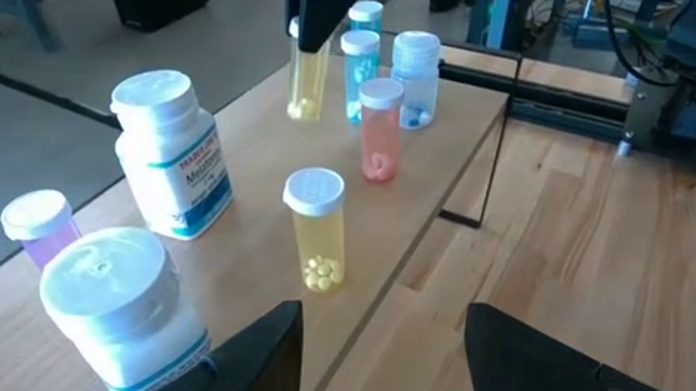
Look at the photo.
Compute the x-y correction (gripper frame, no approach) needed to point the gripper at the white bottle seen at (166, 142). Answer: 10.1 cm to the left / 2.1 cm up.
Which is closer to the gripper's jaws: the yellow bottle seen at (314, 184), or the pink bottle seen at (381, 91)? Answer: The yellow bottle.
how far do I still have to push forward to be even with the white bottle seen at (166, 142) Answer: 14.2 cm.
